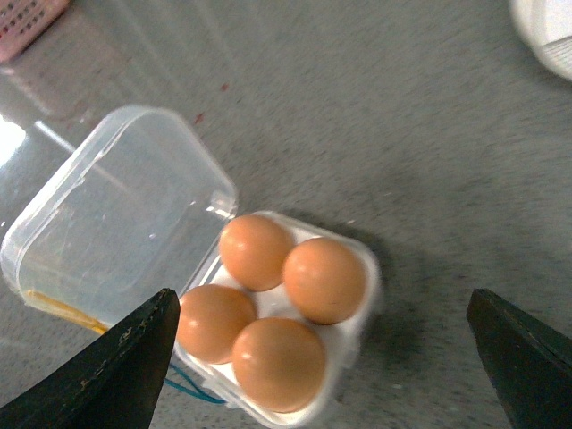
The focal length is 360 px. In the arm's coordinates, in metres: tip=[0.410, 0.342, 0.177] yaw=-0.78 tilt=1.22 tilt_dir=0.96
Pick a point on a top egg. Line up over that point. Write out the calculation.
Top egg: pixel (255, 246)
Spot straight below the gripper: (388, 383)
Error right in the picture ≈ -0.052 m
Error up in the picture ≈ 0.064 m
Picture right, in the arm's axes = (cos(yaw), sin(yaw)) = (cos(-0.78), sin(-0.78)) = (0.711, -0.703)
Picture up, in the arm's axes = (-sin(yaw), cos(yaw)) = (0.703, 0.711)
Move = error right · picture right + error up · picture up = -0.052 · (0.711, -0.703) + 0.064 · (0.703, 0.711) = (0.008, 0.082) m
New position = tip + move = (0.410, 0.342) + (0.008, 0.082) = (0.418, 0.424) m
Length of the move = √(0.008² + 0.082²) = 0.082 m
Lined up already (within 0.02 m)? 0.082 ≥ 0.02, so no
